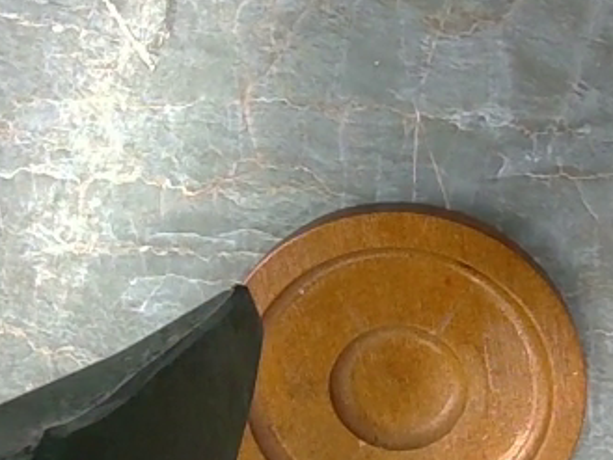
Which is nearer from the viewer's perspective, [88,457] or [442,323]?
[88,457]

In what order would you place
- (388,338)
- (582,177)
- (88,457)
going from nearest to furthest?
1. (88,457)
2. (582,177)
3. (388,338)

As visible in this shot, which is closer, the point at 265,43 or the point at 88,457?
the point at 88,457

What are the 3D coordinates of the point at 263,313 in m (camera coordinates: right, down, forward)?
(-0.011, 0.024, 0.239)

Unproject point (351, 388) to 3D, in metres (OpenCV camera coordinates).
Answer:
(0.014, 0.047, 0.244)

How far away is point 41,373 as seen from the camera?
270 millimetres

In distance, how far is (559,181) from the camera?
0.22 metres

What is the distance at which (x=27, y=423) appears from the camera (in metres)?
0.09

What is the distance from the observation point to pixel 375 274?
0.754 ft

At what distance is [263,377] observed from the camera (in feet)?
0.81

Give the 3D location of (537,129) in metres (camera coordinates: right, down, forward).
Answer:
(0.064, -0.028, 0.216)

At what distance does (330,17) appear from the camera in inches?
8.71

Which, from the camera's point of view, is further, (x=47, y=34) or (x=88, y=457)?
(x=47, y=34)

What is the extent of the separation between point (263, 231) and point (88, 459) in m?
0.15

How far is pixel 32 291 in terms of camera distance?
263 millimetres

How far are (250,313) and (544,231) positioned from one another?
0.11 metres

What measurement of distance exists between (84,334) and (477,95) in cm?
14.0

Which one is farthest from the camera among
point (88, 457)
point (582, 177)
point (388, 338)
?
point (388, 338)

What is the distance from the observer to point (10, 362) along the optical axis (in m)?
0.27

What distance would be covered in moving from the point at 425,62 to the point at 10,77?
11.7cm

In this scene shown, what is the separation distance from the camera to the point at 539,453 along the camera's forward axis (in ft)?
0.76

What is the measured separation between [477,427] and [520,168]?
0.08m

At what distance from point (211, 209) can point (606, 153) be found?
11.4 centimetres
